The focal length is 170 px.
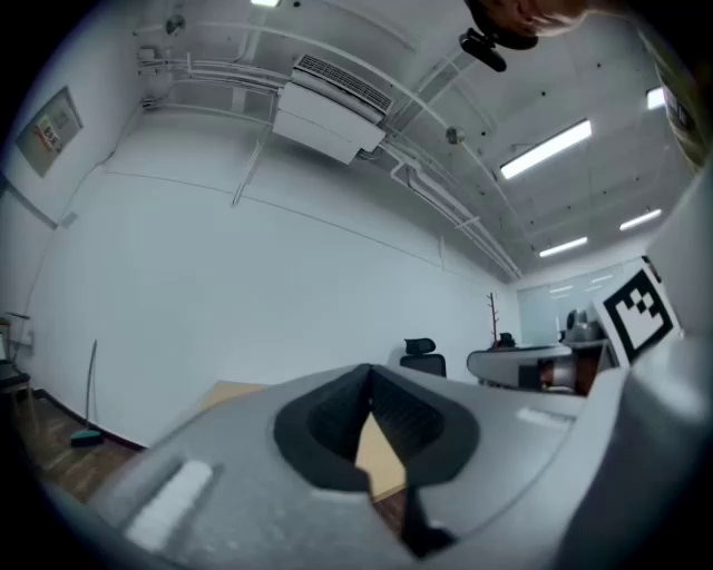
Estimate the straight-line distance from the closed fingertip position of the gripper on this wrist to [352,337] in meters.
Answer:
1.37

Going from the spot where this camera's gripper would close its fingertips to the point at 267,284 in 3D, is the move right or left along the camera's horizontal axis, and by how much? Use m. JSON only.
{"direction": "left", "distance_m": 0.687}

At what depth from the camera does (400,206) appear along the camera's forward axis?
2217 millimetres

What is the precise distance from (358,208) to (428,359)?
1731 mm

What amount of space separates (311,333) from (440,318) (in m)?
1.75

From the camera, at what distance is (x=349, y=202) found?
1.71m

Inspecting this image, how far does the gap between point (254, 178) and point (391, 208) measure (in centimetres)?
161.2

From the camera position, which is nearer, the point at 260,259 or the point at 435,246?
the point at 260,259

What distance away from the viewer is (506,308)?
4357 mm

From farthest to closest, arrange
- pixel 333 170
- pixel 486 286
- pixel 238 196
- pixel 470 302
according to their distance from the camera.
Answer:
pixel 486 286 > pixel 470 302 > pixel 333 170 > pixel 238 196

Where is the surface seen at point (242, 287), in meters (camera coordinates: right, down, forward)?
(-0.827, 0.028, 1.025)

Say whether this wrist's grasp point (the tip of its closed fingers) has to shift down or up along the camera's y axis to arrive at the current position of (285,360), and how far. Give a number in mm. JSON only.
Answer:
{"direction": "down", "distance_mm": 496}

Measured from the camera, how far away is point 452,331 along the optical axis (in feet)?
7.49

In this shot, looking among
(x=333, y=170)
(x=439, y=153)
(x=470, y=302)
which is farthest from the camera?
(x=470, y=302)

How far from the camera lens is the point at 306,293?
4.201 ft

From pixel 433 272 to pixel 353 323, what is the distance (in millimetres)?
1486

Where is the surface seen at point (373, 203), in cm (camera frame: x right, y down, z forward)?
(14.8, -98.2, 192.6)

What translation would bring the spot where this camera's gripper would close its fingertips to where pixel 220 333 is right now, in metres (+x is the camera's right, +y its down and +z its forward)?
(-0.933, 0.273, 0.776)

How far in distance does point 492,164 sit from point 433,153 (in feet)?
2.75

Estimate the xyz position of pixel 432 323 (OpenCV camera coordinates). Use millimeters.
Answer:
(924, 516, 2058)

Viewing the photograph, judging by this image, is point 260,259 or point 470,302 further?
point 470,302

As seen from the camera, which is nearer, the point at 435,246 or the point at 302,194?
the point at 302,194

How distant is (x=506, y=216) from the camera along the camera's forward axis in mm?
2952

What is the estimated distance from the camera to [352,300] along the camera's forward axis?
149.4 centimetres

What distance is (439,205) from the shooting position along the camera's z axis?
1945mm

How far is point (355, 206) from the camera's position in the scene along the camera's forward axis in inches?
69.01

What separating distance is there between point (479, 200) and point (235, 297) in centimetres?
405.1
